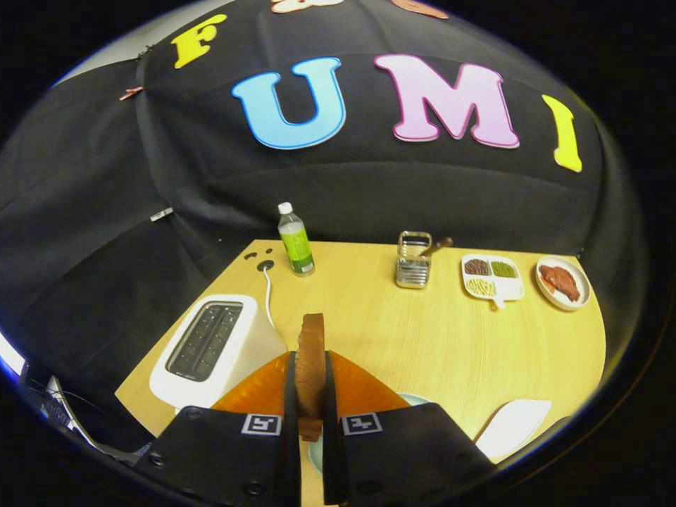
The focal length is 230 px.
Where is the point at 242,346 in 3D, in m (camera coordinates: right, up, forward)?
(-0.109, -0.124, 0.233)

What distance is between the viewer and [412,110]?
45.3cm

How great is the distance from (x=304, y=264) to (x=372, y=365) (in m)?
0.332

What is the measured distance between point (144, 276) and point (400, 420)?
0.982 m

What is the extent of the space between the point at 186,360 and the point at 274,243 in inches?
24.90

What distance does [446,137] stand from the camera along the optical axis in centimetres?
47.5

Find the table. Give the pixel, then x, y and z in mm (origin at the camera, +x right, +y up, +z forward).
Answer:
[418,338], at (153, -176, 383)

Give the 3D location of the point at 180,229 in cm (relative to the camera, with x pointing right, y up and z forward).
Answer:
(-66.8, 12.5, 82.1)

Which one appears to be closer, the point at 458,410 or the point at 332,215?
the point at 458,410

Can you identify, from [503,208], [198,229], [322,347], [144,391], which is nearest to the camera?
[322,347]

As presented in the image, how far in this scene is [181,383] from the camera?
0.558ft

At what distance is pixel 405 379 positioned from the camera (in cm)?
31.4

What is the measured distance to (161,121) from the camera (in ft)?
1.874

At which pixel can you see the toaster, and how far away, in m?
(211,348), 0.229 m

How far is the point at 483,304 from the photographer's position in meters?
0.415

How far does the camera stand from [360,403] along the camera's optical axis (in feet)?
0.265

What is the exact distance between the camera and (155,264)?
71.6 centimetres

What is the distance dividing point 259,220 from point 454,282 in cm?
68.1

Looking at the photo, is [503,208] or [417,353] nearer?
[417,353]
